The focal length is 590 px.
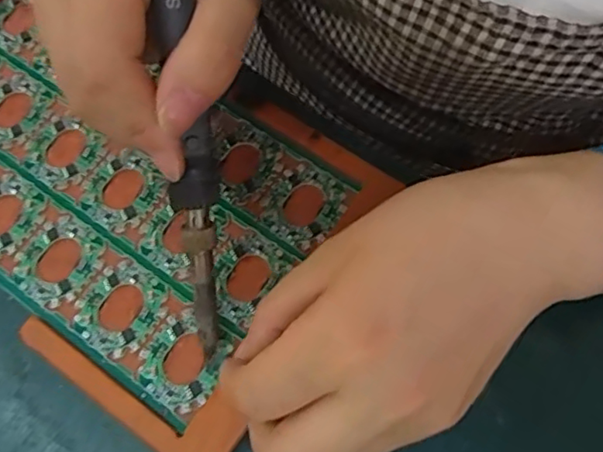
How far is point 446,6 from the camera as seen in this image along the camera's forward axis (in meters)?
0.182

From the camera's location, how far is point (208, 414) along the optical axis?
22.2 centimetres

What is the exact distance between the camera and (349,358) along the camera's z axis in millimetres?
159

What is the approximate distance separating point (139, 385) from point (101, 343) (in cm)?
2.3

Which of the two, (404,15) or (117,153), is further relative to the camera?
(117,153)

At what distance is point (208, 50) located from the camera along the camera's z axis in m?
0.180

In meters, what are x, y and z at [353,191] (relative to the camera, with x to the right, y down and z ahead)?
(0.022, -0.015, 0.253)

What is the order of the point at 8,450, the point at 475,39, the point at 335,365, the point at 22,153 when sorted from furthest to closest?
the point at 22,153 → the point at 8,450 → the point at 475,39 → the point at 335,365

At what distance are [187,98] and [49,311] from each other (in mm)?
114

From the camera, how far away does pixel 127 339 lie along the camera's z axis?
0.770ft

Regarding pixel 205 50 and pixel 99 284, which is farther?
pixel 99 284

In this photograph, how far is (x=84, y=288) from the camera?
242 mm

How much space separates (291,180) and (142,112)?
0.090 metres

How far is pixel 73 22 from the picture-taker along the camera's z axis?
177 millimetres

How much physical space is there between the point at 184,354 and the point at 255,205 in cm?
6.7

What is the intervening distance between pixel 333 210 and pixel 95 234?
0.331 feet

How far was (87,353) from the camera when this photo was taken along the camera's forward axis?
23.2 centimetres

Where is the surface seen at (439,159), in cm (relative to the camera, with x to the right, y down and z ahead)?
(8.1, -3.9, 34.5)

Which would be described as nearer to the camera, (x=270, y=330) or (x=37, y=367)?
(x=270, y=330)

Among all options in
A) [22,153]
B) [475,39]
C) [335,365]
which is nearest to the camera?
[335,365]

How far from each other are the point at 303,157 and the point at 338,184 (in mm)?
20

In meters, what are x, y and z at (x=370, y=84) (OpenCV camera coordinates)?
(0.037, -0.078, 0.319)

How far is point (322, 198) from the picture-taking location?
0.254m
